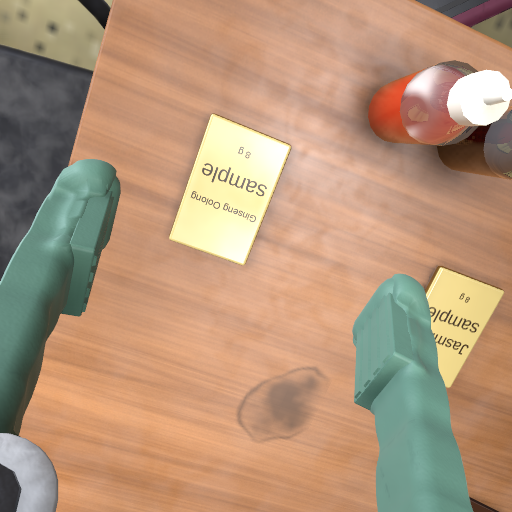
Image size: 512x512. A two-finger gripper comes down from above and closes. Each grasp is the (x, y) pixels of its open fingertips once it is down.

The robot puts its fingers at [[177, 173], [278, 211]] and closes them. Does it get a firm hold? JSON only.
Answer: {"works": true}

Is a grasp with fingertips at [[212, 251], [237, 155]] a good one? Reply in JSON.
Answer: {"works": false, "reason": "too_narrow"}

